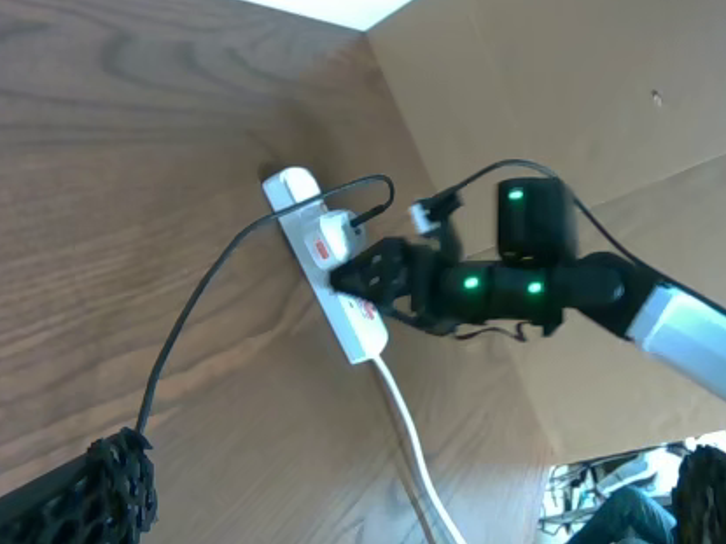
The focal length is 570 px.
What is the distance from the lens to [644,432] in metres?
0.888

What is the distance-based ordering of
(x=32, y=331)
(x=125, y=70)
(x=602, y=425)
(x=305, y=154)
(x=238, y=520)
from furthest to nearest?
(x=602, y=425)
(x=305, y=154)
(x=125, y=70)
(x=238, y=520)
(x=32, y=331)

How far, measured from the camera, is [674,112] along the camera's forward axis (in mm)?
757

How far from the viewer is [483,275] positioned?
1.656 feet

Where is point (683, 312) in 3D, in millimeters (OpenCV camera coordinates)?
(248, 31, 418)

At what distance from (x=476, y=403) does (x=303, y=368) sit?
0.362m

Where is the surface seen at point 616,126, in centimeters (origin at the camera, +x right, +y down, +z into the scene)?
(36.9, -21.1, 79.6)

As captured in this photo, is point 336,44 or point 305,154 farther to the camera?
point 336,44

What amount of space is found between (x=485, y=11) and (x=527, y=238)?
49.9 cm

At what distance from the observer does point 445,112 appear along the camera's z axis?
90.6cm

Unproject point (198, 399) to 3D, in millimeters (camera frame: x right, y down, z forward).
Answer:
(-117, 92, 419)

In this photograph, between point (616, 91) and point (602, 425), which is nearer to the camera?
point (616, 91)

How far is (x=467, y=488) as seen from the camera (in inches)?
27.23

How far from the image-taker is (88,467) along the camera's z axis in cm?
8.9

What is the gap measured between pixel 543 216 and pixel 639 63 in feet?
1.420

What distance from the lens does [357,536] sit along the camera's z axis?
1.641ft

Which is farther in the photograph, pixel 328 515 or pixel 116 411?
pixel 328 515

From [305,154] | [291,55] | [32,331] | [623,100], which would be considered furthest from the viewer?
[623,100]

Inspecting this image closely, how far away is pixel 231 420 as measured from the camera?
0.436 meters

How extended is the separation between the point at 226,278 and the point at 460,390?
1.334 feet

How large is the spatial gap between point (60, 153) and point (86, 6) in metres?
0.146

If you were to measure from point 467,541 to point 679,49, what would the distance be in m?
0.696

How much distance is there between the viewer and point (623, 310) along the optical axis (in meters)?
0.441
